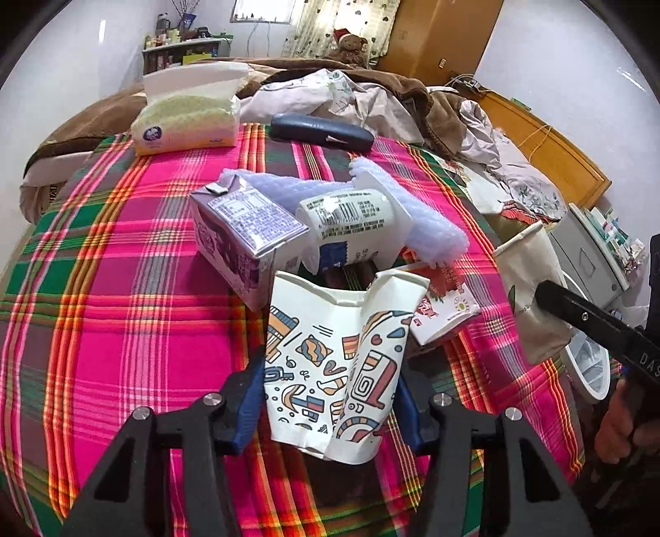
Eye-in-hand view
Depth check: is the surface at [210, 434] in front of the plaid blanket located at [124, 314] from the camera's point of view?
1) No
2) Yes
2

distance the plaid blanket located at [124, 314] and the crumpled patterned paper cup located at [342, 364]
1) 13.9 cm
2) 21.1 cm
1

Who's farther from the camera here, the surface at [226, 97] or the crumpled patterned paper cup located at [342, 364]?
1) the surface at [226, 97]
2) the crumpled patterned paper cup located at [342, 364]
1

Seen from the camera, which is farther off, the surface at [427, 460] or the surface at [449, 204]?
1) the surface at [427, 460]
2) the surface at [449, 204]
2

